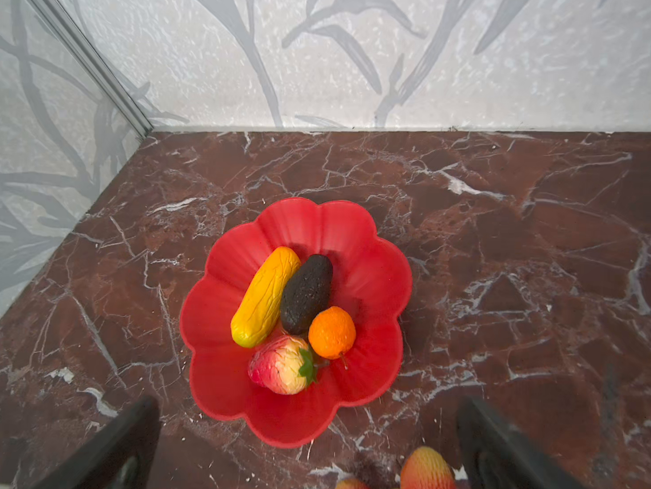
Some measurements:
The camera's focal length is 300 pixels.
<question>Seen from the camera, does reaching the strawberry-like fruit at column 427, row 473 from its left put the hand between the strawberry at column 281, row 369 and the strawberry-like fruit at column 427, row 473?</question>
<answer>yes</answer>
<question>A vertical partition drawn in the image halfway between the strawberry-like fruit at column 427, row 473 and the strawberry at column 281, row 369 splits the picture in two. Which part holds the strawberry-like fruit at column 427, row 473: left or right?</question>
<answer>right</answer>
